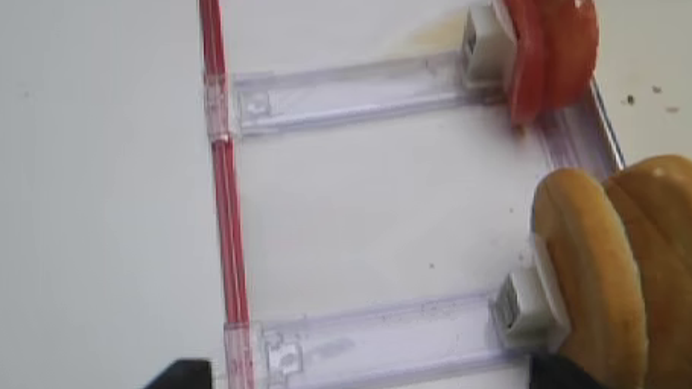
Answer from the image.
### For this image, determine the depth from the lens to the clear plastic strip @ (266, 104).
around 15.2 inches

